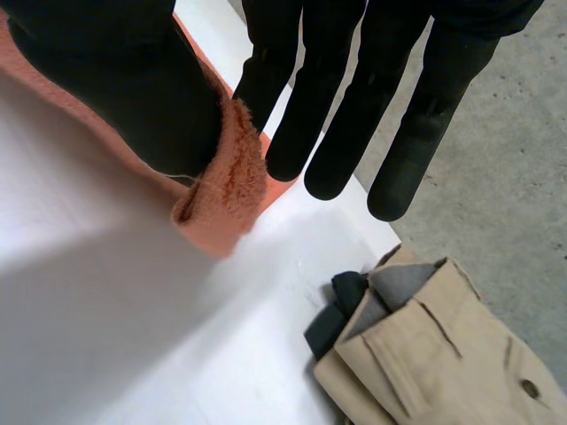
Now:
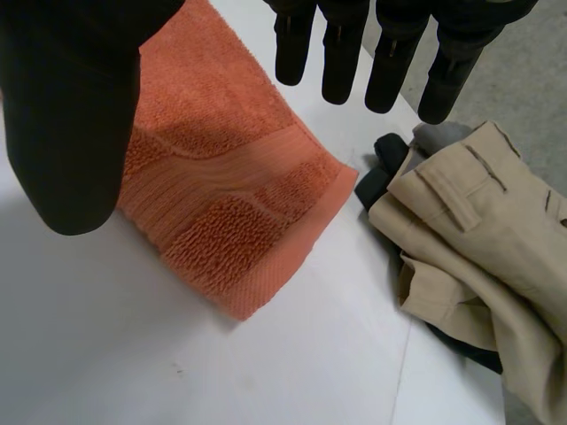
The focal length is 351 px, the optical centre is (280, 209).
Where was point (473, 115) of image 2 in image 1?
[441, 229]
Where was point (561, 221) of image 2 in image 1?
[521, 383]
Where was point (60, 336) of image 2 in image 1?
out of view
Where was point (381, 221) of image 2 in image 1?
[326, 383]
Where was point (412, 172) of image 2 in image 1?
[359, 338]
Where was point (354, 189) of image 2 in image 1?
[304, 333]
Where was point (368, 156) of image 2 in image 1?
[326, 287]
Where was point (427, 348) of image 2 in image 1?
out of view
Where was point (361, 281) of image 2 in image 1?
out of view
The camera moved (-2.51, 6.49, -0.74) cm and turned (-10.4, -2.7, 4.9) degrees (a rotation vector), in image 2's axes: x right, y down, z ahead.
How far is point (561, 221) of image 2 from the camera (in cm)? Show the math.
In image 1: (521, 383)
Lens distortion: small
Corrected for the turn = (521, 383) rotated by (10.4, 2.7, -4.9) degrees = (540, 293)
Shift in y = 293 - 221 = 72 px
Pixels from centre = 293 - 209 = 84 px
Depth = (focal length * move down - pixels from centre * move ahead) / shift = (351 * 6.49 - 84 * (-0.74)) / 72 = (2277.99 - (-62.16)) / 72 = 2340.15 / 72 = 32.5 cm
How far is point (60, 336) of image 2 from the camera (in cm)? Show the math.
In image 1: out of view, so can't triangulate
Estimated depth ≈ 11.8 cm
